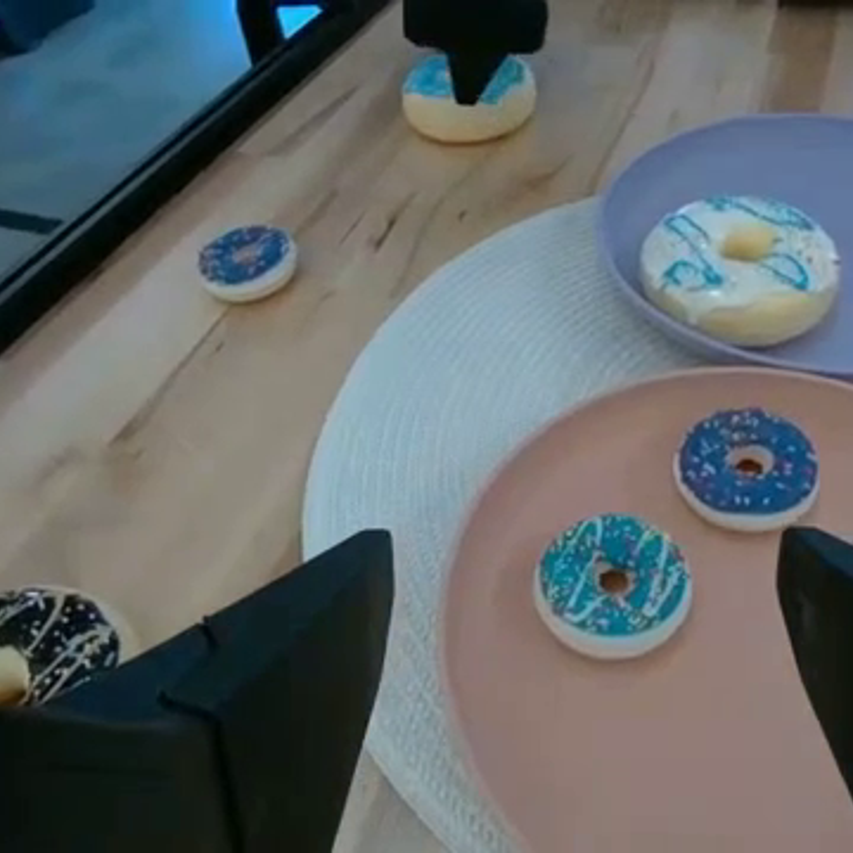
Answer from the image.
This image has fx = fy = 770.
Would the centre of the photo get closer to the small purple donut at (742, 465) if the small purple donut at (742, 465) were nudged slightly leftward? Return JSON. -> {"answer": "yes"}
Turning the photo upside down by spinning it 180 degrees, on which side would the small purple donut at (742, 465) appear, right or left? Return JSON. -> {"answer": "left"}
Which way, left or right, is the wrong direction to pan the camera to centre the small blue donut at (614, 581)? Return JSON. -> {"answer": "left"}
